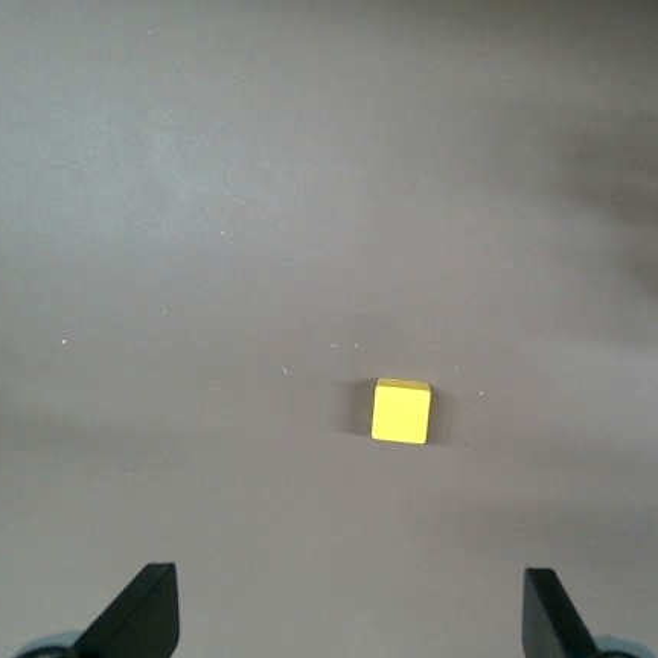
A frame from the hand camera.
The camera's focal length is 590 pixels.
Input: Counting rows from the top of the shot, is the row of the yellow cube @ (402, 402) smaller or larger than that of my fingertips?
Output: smaller
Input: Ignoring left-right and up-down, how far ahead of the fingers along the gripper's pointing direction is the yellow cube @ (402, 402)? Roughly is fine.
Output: 37 centimetres
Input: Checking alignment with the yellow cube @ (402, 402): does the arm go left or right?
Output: right
